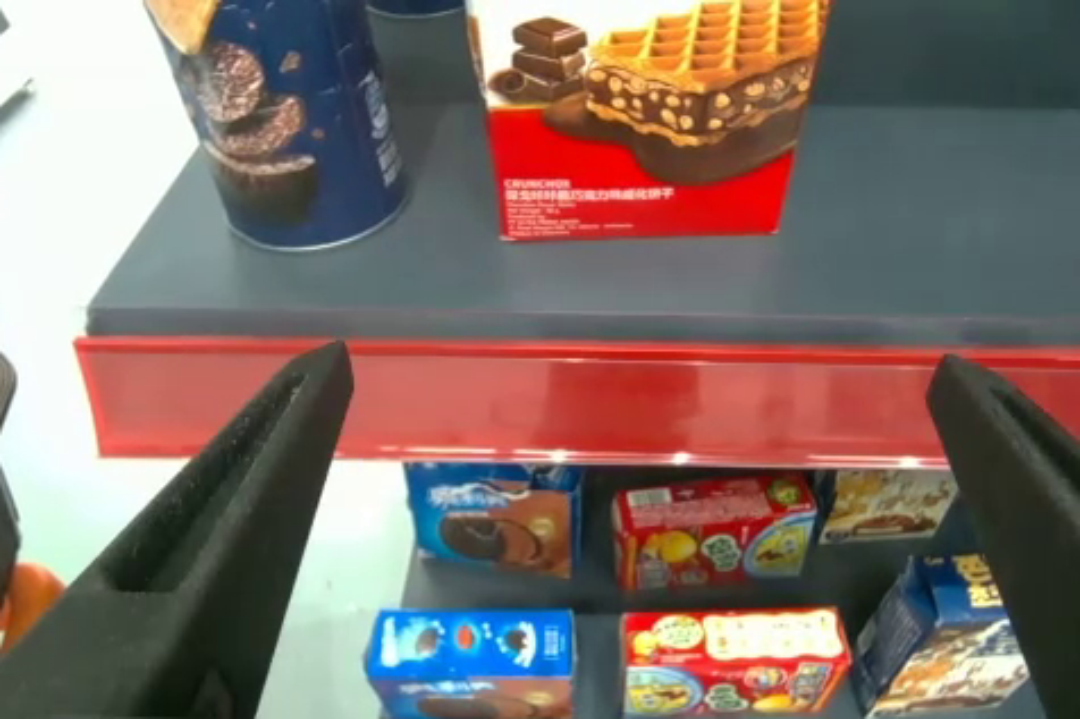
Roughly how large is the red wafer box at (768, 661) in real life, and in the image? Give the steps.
Actual span ~ 14.7 cm
Edges: (627, 663), (849, 660)
Apparent span = sqrt((849 - 627)**2 + (663 - 660)**2) = 222 px
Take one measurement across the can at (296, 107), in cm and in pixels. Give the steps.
Actual span ~ 5.8 cm
Edges: (199, 133), (381, 85)
Apparent span = sqrt((381 - 199)**2 + (133 - 85)**2) = 188 px
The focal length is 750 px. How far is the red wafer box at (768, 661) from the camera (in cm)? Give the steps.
Depth = focal length * actual span / apparent span = 750 * 14.7 / 222 = 49.7 cm
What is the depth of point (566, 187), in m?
0.24
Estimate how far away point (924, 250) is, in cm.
25.0
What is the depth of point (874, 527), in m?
0.62
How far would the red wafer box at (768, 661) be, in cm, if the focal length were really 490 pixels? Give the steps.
Depth = focal length * actual span / apparent span = 490 * 14.7 / 222 = 32.4 cm
